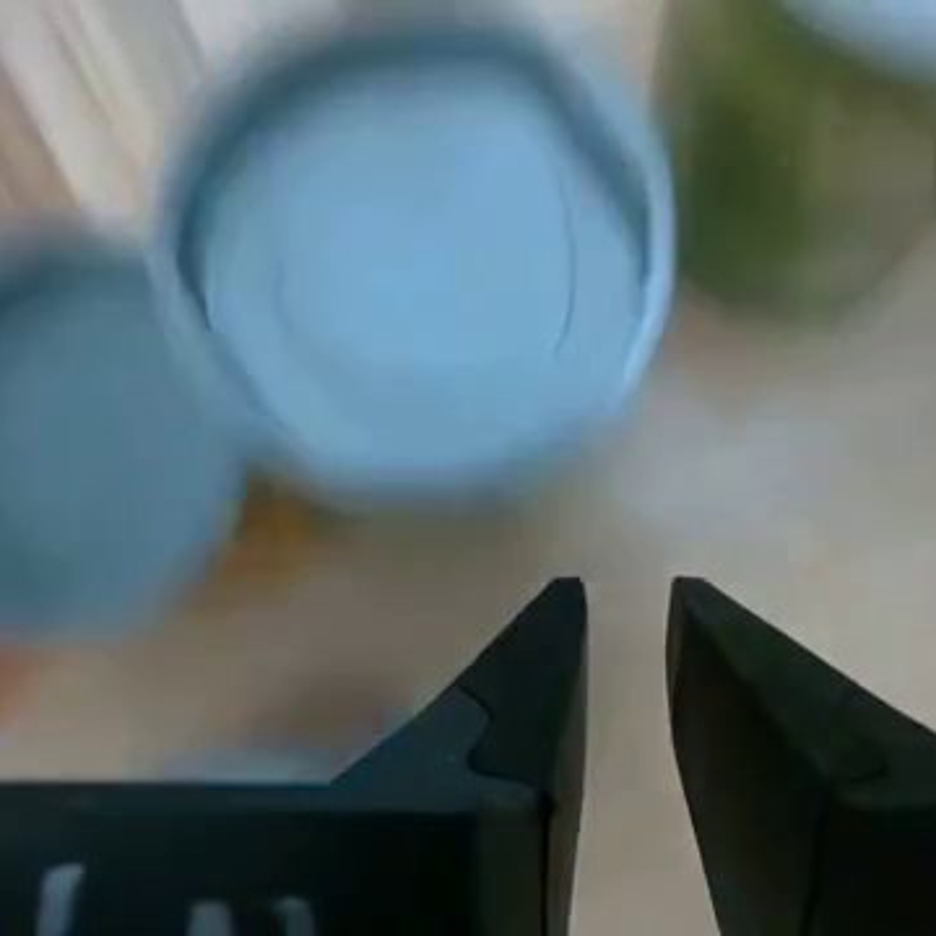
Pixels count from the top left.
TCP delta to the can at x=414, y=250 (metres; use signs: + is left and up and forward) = (0.03, 0.04, 0.02)
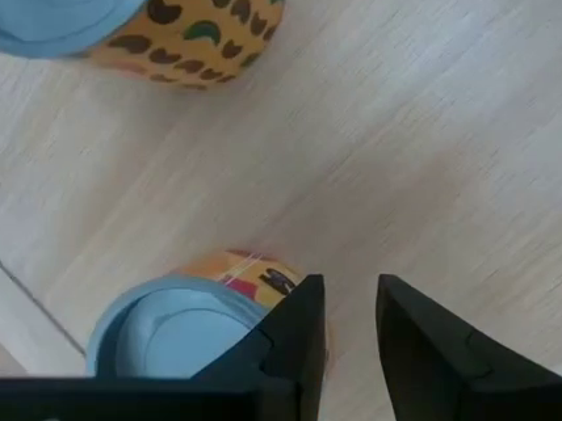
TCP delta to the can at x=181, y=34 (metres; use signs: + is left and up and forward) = (0.04, 0.06, 0.00)
